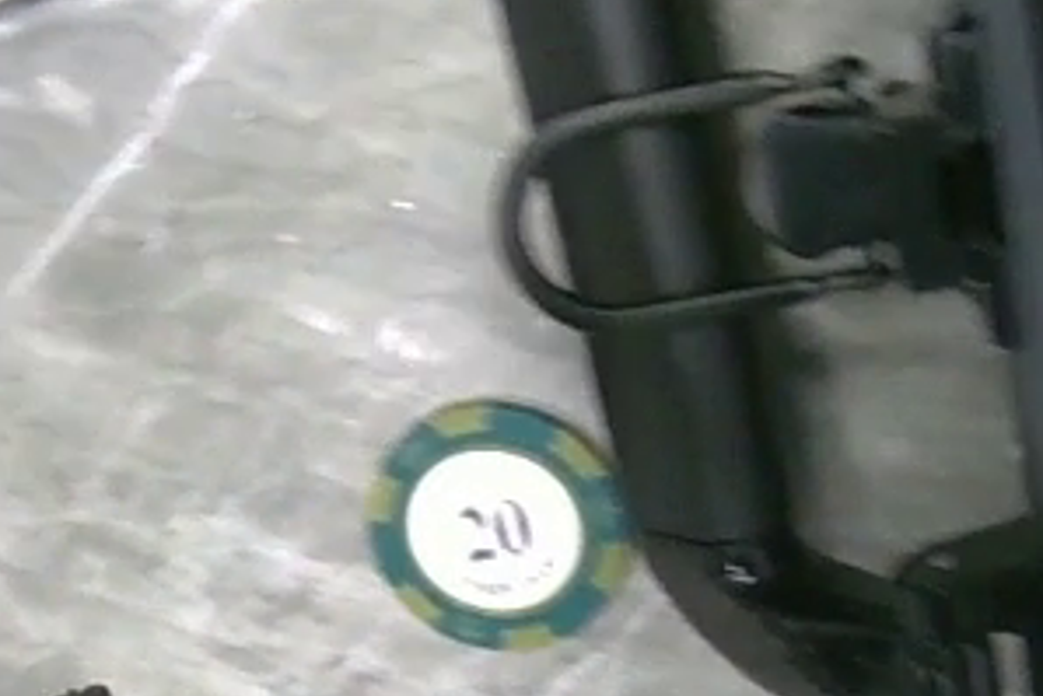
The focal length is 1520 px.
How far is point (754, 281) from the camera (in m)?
0.188
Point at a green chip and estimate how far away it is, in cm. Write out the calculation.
Position in the image: (495, 512)
Edge pixels: (406, 432), (594, 620)
Size in pixels = √((594 - 406)² + (620 - 432)²) = 266 px
Actual size ≈ 4.1 cm
Distance = focal length × actual size / size in pixels = 1520 × 4.1 / 266 = 23.4 cm
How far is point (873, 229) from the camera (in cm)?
17.9
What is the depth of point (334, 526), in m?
0.239
